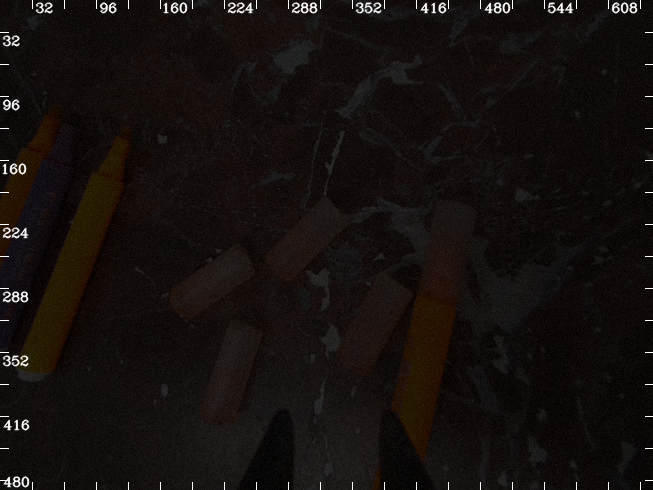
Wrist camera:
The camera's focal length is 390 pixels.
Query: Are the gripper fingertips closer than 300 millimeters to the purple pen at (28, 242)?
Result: yes
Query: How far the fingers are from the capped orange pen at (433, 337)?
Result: around 60 millimeters
